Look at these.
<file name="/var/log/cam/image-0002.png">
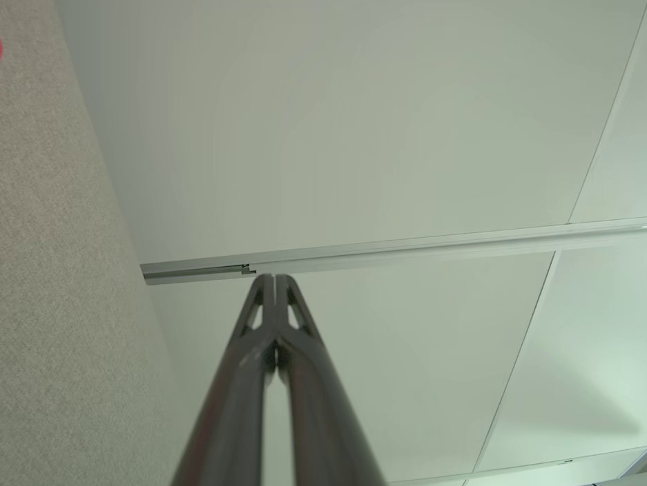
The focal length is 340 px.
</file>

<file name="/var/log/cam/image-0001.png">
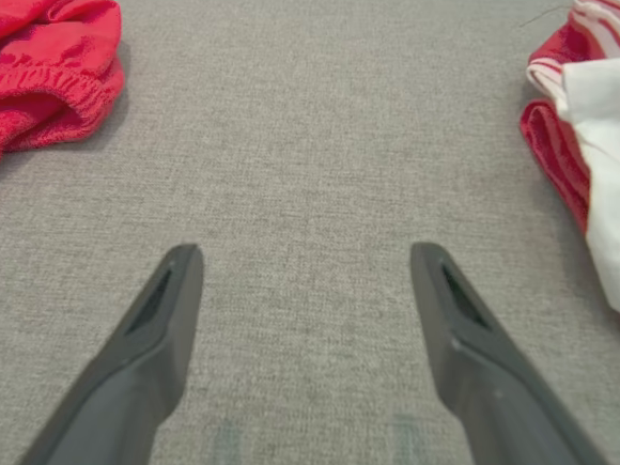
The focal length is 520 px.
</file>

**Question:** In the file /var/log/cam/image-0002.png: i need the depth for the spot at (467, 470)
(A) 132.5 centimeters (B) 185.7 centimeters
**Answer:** A

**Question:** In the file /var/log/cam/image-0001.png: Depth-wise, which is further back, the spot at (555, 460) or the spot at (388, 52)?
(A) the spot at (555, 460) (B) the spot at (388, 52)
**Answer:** B

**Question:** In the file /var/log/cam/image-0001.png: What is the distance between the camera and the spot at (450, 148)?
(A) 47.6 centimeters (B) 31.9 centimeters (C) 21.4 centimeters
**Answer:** C

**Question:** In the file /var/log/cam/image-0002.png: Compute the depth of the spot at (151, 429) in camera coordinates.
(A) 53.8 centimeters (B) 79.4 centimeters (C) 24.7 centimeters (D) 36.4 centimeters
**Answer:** D

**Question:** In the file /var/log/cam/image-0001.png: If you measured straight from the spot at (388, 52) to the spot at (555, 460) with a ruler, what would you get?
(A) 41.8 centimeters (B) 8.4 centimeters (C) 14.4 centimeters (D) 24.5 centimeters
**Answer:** D

